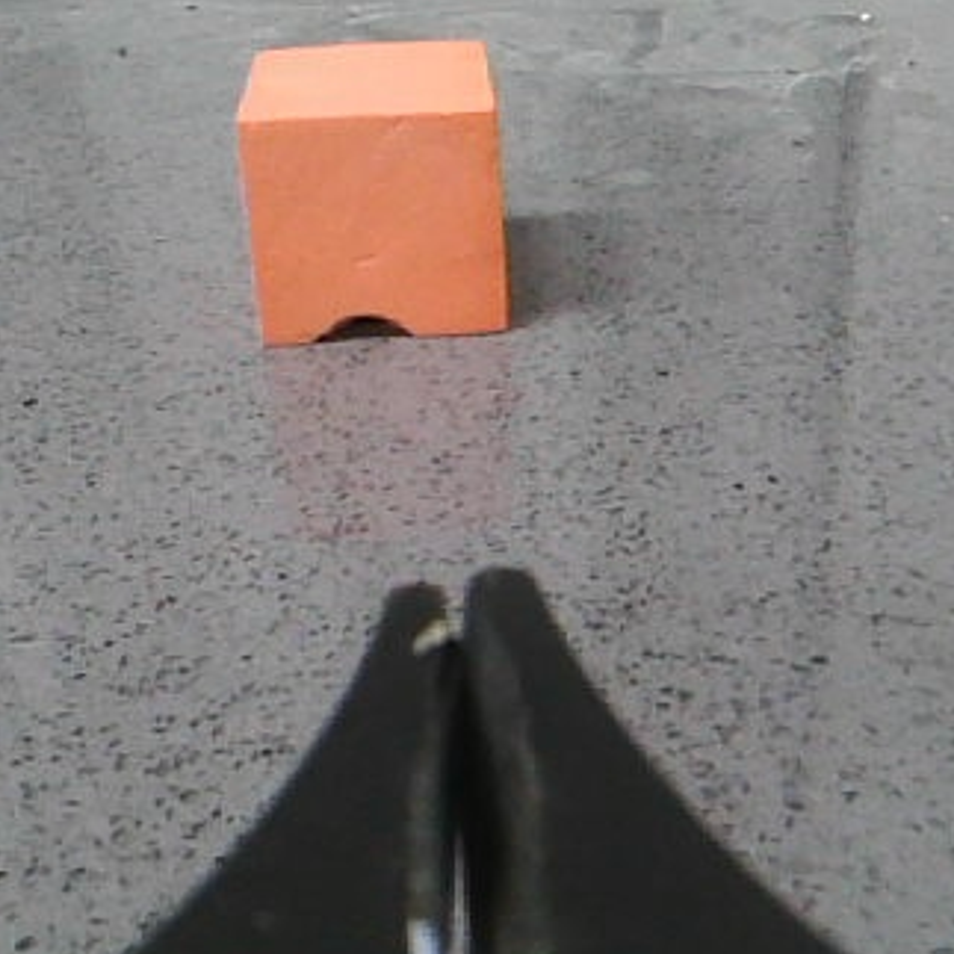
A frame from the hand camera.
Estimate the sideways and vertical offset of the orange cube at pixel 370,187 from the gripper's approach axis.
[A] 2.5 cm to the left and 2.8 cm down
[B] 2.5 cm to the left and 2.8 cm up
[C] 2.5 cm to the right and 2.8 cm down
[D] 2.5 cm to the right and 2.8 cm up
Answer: [A] 2.5 cm to the left and 2.8 cm down
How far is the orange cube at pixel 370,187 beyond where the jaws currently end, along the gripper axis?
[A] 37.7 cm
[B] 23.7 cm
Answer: [B] 23.7 cm
